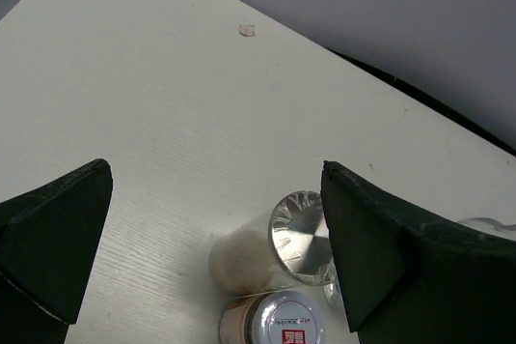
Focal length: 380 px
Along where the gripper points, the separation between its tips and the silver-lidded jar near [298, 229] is 3.5 cm.
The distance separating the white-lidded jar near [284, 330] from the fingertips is 21.2 cm.
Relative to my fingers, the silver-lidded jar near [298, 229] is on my right.
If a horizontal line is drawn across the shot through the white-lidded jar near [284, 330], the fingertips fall above it.
